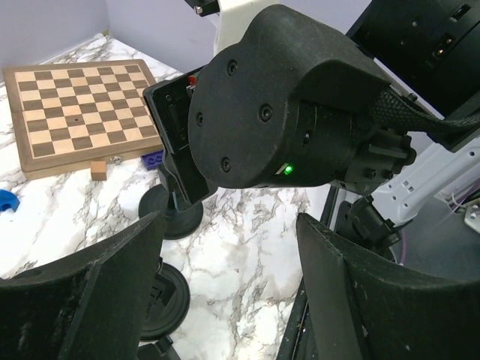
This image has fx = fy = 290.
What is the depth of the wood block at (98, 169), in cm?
50.4
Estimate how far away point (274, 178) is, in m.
0.115
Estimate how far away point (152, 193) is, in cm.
52.5
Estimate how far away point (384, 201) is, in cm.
44.9
